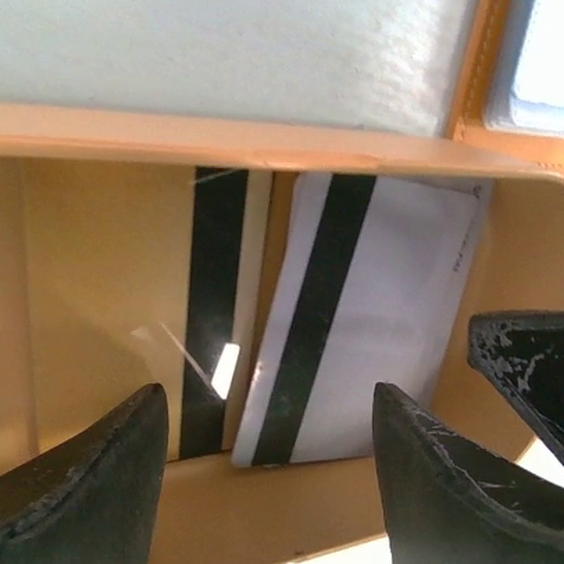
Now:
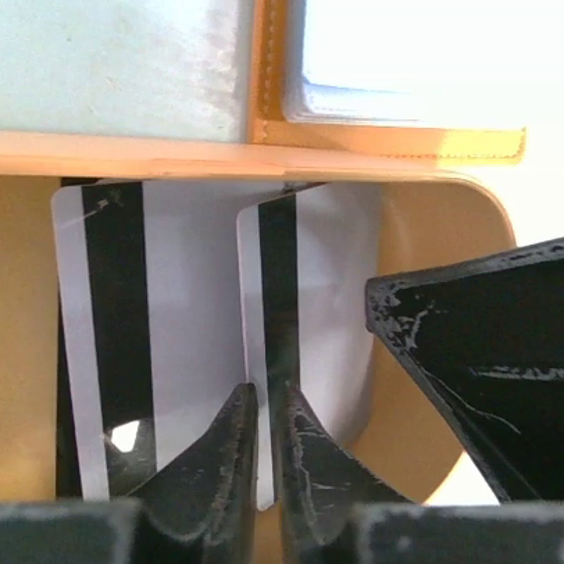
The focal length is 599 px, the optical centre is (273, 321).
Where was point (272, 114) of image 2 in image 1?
[472, 120]
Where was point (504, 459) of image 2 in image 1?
moved
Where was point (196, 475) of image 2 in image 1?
on the gripper
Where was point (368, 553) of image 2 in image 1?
on the gripper
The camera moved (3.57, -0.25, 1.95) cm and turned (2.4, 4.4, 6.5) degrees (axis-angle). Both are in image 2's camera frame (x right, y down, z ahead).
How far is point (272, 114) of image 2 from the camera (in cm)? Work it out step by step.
In image 1: (472, 120)
Lens distortion: small
Without the rotation = (472, 120) rotated by (-2.4, -4.4, -6.5) degrees = (398, 133)
Disparity in x = 398 - 272 = 126 px
Pixels from centre = 398 - 273 = 125 px
Depth = (focal length * move right - pixels from centre * move ahead) / disparity = (599 * 3.57 - 125 * 1.95) / 126 = (2138.43 - 243.75) / 126 = 1894.68 / 126 = 15.0 cm
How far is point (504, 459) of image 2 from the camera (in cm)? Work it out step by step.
In image 1: it moved, so can't triangulate
Estimated depth ≈ 12.4 cm
